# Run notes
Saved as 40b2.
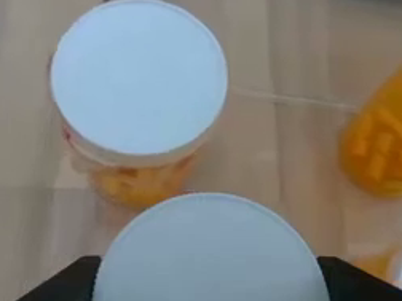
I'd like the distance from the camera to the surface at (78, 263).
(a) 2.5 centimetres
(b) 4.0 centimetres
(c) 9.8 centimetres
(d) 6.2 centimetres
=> c
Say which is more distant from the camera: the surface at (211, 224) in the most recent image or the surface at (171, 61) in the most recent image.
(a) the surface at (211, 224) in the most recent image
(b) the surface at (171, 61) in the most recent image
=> b
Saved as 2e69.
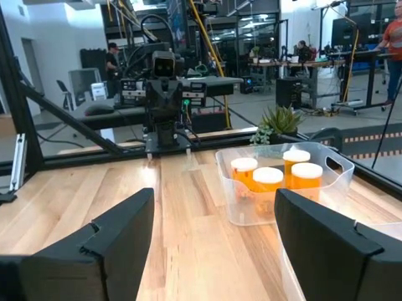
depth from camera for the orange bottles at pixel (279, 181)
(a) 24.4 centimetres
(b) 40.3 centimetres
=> b
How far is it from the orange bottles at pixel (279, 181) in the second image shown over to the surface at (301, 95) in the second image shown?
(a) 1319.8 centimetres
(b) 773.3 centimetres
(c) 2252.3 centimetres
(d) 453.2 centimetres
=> d
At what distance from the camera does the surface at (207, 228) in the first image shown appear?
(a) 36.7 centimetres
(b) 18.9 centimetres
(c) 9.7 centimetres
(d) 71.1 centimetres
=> c
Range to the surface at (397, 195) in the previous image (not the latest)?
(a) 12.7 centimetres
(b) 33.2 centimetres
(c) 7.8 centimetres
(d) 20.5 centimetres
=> d
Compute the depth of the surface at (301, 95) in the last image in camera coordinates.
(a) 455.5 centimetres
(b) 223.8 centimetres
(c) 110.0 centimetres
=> a
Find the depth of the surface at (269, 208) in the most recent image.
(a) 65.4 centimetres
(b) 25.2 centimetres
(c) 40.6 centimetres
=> c
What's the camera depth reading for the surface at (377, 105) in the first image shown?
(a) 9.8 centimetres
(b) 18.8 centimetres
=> b
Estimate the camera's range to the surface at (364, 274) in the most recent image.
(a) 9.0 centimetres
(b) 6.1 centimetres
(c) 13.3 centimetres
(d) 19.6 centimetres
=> b
